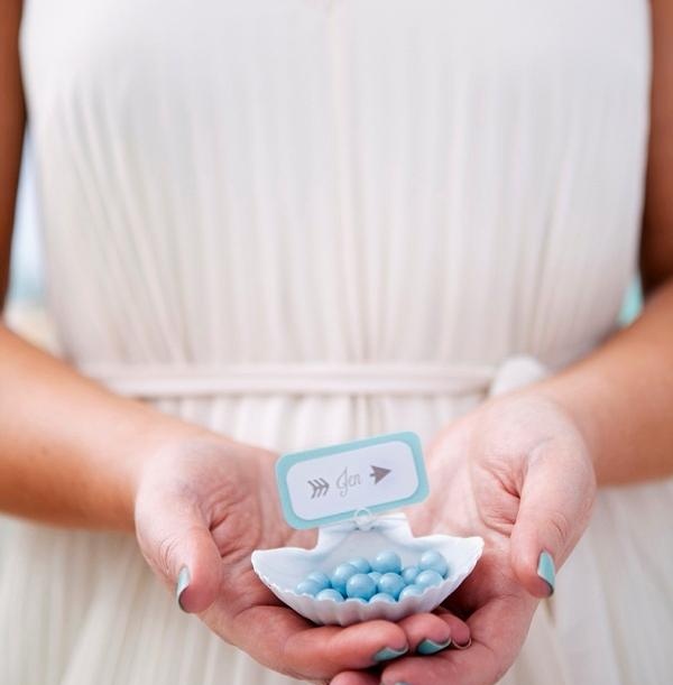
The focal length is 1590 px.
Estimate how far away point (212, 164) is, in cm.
75.7
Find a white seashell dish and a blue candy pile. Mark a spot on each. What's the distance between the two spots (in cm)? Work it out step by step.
White seashell dish: at (362, 545), depth ≈ 68.6 cm
Blue candy pile: at (376, 579), depth ≈ 64.8 cm
Offset across the image ≈ 1.0 cm
Depth offset = 68.6 - 64.8 = 3.8 cm
Distance = √(offset across the image² + depth offset²) = √(1.0² + 3.8²) = 3.9 cm
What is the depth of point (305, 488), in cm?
66.0
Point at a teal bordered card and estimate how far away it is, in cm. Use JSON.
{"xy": [351, 479], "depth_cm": 67.0}
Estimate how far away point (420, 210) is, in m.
0.770
